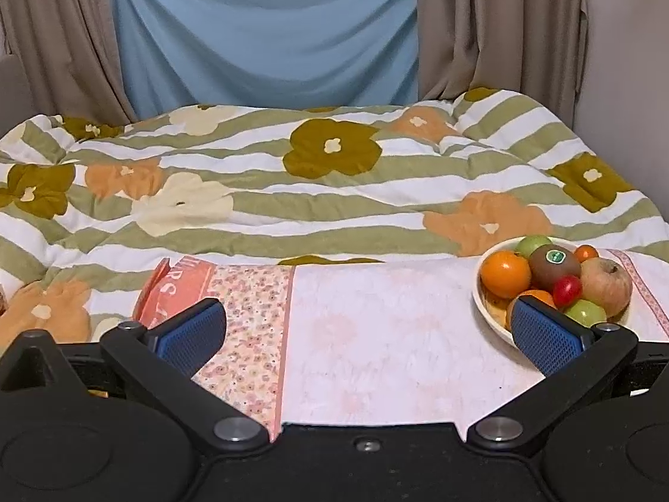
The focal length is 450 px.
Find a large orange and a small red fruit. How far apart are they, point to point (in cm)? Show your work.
Large orange: at (506, 274), depth ≈ 47.5 cm
Small red fruit: at (566, 290), depth ≈ 42.1 cm
Gap across the image ≈ 5.1 cm
Depth gap = 47.5 - 42.1 = 5.4 cm
Total distance = √(gap across the image² + depth gap²) = √(5.1² + 5.4²) = 7.4 cm
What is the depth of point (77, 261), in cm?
84.8
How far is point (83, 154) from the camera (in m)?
1.12
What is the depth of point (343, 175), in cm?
108.8
